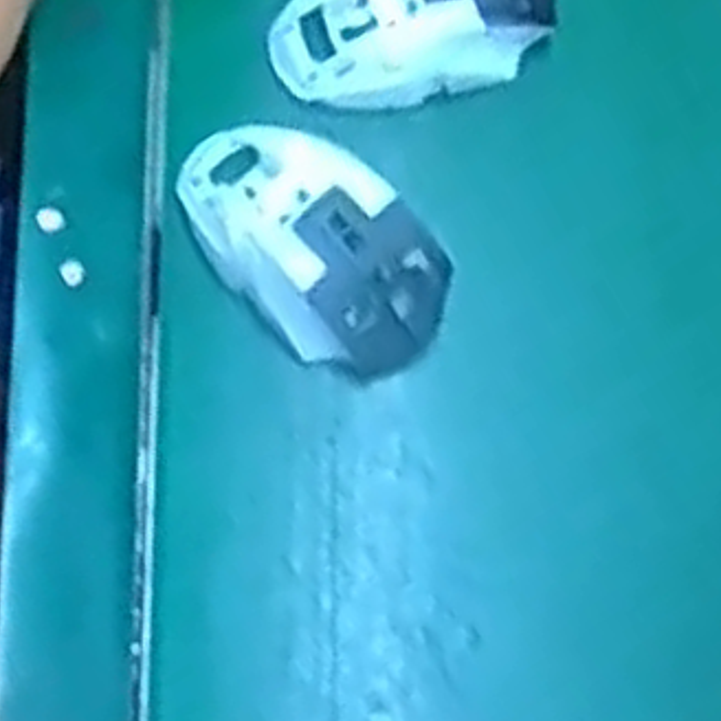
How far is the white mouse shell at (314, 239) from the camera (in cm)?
58.2
